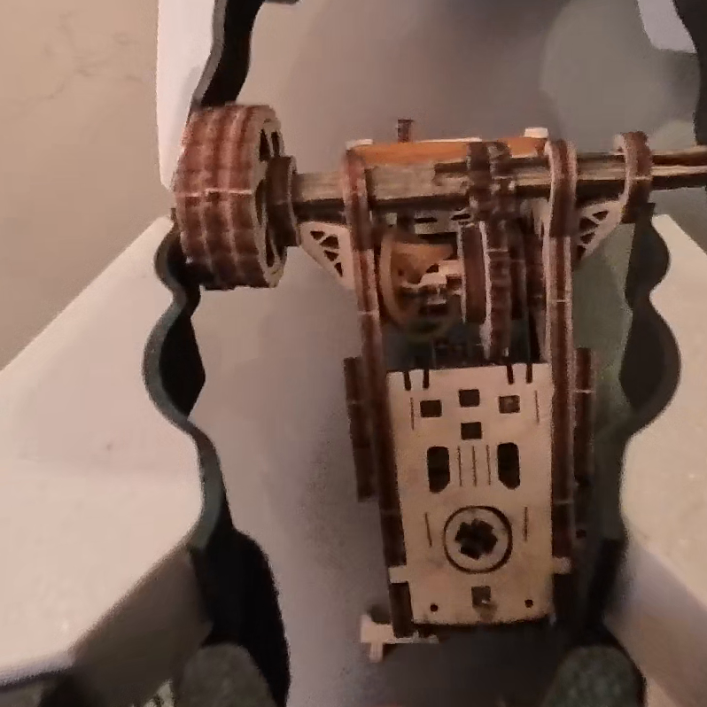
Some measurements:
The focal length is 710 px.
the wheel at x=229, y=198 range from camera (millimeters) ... 112
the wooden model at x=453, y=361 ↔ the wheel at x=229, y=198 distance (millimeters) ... 54
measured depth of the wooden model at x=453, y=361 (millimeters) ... 140
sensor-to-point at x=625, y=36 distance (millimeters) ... 203
